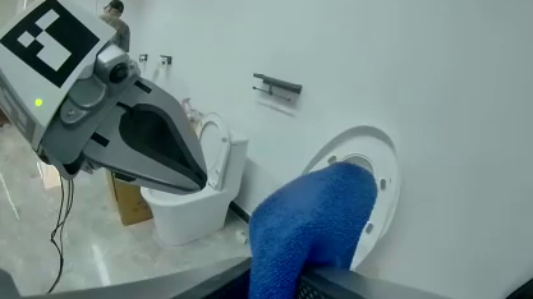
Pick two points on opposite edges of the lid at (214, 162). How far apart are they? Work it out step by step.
Actual size ≈ 45.4 cm
Edge pixels: (214, 114), (214, 188)
Size in the image = 188 − 114 = 74 px
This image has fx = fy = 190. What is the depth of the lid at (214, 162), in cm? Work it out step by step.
Distance = focal length × actual size ÷ size in the image = 190 × 45.4 ÷ 74 = 116.6 cm
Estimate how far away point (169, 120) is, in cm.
16.6
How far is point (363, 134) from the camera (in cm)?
78.9
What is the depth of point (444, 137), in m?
0.623
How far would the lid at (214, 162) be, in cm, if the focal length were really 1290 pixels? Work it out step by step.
Distance = focal length × actual size ÷ size in the image = 1290 × 45.4 ÷ 74 = 791.4 cm
